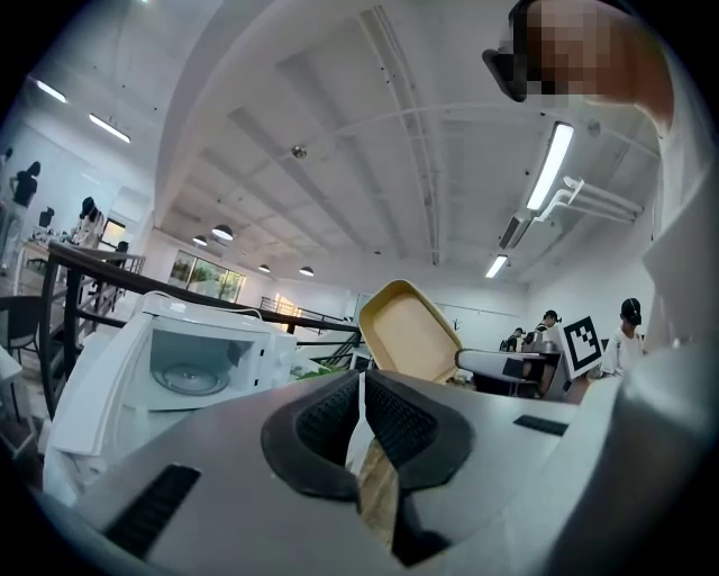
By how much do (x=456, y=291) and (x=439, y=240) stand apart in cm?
164.1

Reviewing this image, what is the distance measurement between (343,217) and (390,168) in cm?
172.1

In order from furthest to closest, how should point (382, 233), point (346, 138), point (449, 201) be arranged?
1. point (382, 233)
2. point (449, 201)
3. point (346, 138)

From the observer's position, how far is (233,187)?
117.14 inches

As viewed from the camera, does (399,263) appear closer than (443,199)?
No

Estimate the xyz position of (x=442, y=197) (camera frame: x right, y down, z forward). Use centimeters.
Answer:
(134.5, -149.1, 251.5)

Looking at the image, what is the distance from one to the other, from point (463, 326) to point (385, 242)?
3.087 m

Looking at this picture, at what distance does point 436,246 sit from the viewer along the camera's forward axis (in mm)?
3843

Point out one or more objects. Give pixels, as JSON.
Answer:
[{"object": "container", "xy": [410, 334]}, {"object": "microwave", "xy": [190, 366]}]

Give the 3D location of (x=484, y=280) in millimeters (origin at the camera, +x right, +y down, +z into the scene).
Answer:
(3487, -154, 4221)

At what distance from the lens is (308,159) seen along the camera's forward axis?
7.803ft

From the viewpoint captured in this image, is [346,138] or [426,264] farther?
[426,264]

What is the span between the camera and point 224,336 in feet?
1.163

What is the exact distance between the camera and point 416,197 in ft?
9.108

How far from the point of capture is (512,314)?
12.357 feet

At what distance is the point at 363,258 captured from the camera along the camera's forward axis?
5.208 m

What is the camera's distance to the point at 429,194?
99.10 inches

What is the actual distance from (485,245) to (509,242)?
1.256 m
